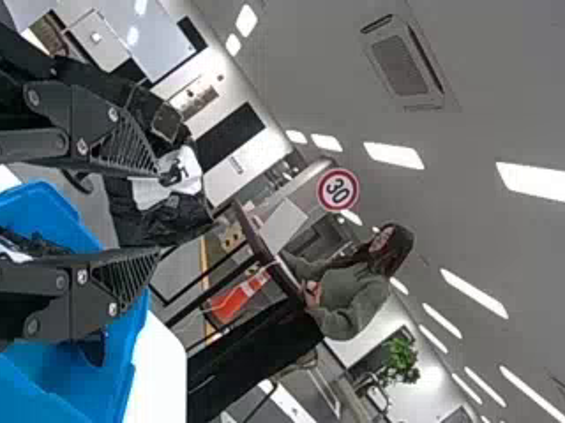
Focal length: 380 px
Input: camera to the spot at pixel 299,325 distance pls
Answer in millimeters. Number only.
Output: 1825
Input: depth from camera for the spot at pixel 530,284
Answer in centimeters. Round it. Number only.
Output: 362
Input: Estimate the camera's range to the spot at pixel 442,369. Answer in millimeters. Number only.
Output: 7698
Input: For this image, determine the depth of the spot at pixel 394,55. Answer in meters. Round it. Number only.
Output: 3.10
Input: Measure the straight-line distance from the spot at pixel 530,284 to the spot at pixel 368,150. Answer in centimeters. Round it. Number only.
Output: 229
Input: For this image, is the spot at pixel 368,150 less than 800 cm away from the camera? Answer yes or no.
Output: yes
